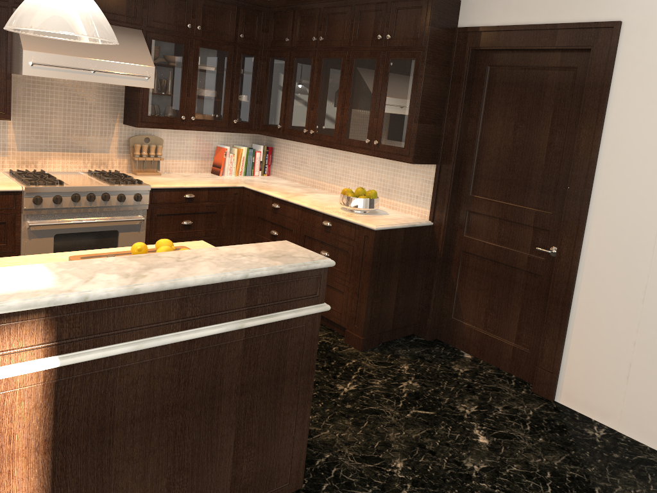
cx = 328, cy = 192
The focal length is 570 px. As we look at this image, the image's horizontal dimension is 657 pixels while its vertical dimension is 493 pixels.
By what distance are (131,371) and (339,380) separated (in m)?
1.99

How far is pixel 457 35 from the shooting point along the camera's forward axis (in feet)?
13.3

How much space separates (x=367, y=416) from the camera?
317 centimetres

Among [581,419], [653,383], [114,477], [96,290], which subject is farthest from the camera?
[581,419]

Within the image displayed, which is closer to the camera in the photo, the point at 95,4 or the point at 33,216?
the point at 95,4

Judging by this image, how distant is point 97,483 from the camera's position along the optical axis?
1.78 m

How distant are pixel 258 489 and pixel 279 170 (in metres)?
3.79

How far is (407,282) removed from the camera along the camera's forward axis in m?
4.23

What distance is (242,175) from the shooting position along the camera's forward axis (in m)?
5.60

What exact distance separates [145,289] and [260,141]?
424 centimetres

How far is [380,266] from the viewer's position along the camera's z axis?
3993mm

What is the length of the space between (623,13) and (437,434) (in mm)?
2576

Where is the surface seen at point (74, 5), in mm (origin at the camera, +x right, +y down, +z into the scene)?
(-731, -539, 1629)

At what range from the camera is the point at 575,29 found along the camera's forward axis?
3.42 meters

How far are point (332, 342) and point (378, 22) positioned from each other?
2395mm

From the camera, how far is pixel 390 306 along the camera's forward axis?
4.16m

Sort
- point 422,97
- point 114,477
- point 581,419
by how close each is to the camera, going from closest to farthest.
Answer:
1. point 114,477
2. point 581,419
3. point 422,97

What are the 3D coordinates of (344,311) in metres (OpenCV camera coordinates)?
(0.12, 0.87, 4.16)

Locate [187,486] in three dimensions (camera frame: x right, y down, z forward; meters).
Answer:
(-0.50, 1.04, 2.01)

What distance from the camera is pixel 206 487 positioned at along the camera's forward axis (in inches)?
81.2

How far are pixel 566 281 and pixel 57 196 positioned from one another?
3.48 meters

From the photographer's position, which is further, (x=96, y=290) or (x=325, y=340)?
(x=325, y=340)

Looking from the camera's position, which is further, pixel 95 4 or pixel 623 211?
pixel 623 211
